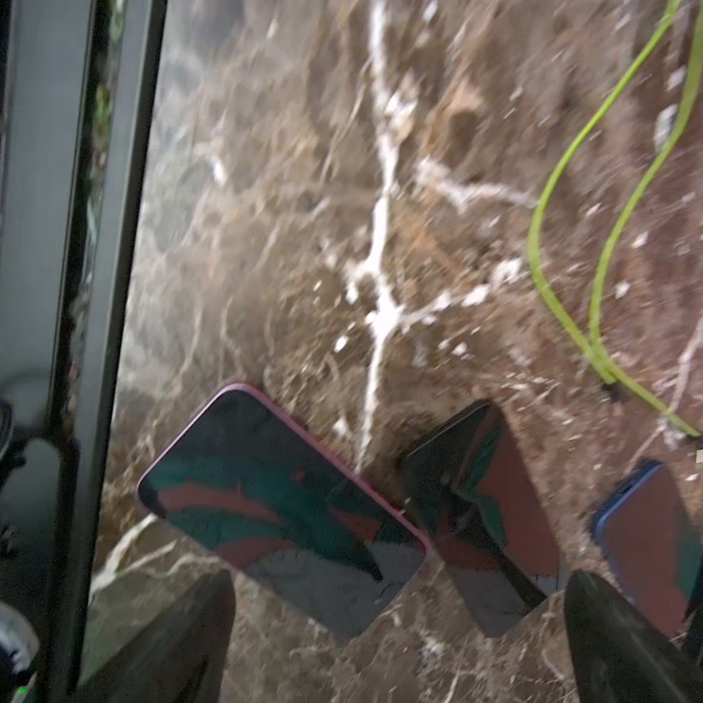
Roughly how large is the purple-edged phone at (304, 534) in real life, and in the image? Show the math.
True size ≈ 14.8 cm
Edges: (183, 432), (387, 605)
Size in the image = √((387 - 183)² + (605 - 432)²) = 267 px
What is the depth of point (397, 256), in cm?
19.8
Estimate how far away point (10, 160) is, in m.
0.147
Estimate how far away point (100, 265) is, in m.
0.163
